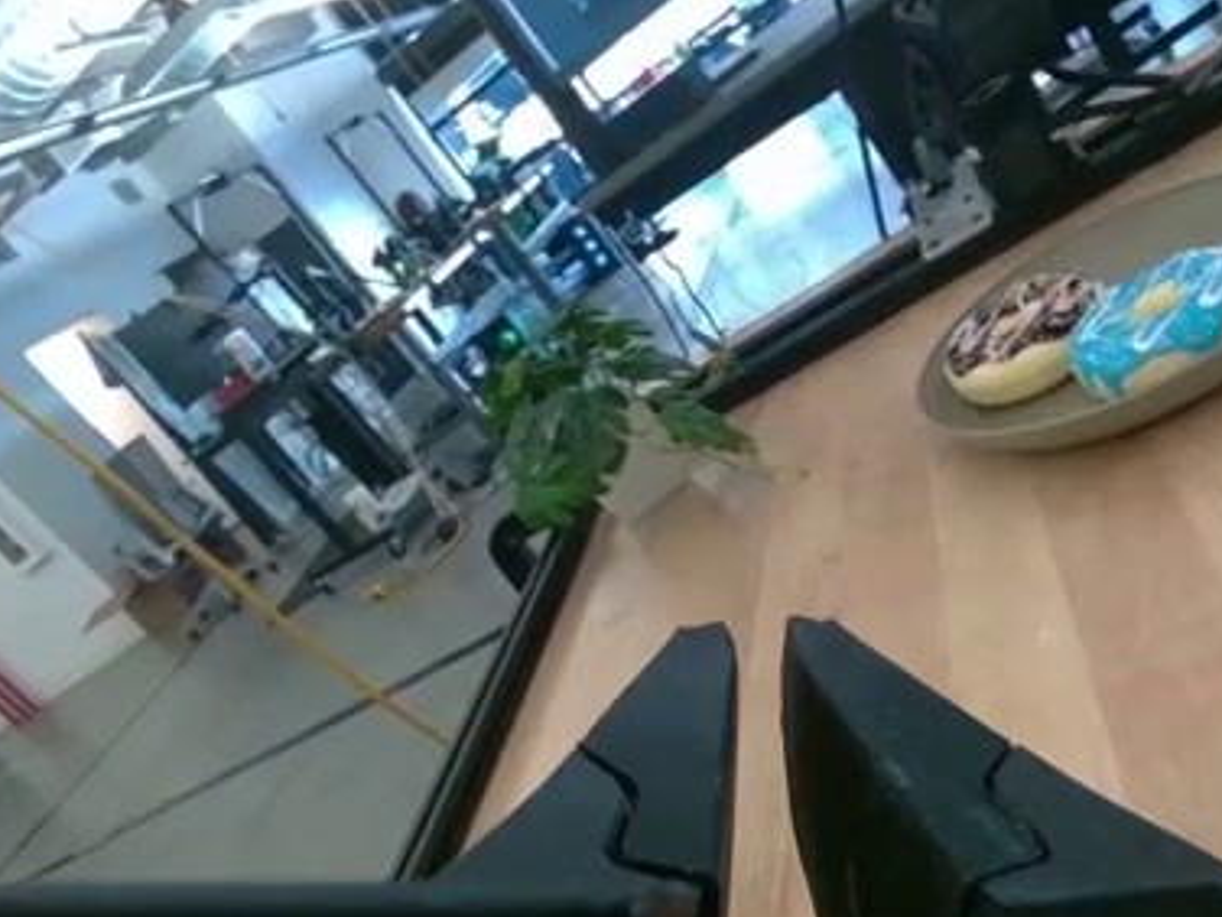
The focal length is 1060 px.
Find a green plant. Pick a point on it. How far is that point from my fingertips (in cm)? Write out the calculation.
Where the fingertips would meet: pixel (746, 646), depth: about 11.0 cm
Green plant: pixel (586, 375), depth: about 64.4 cm
Forward = object depth - fingertip depth = 64.4 - 11.0 = 53.4 cm
Right of the fingertips: about -4.8 cm
Down from the fingertips: about -7.2 cm
Straight-line distance = sqrt(forward^2 + right^2 + down^2) = sqrt(53.4^2 + (-4.8)^2 + (-7.2)^2) = 54.1 cm
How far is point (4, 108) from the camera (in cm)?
374.2
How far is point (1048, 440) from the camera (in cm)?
42.2
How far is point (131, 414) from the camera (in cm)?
406.7
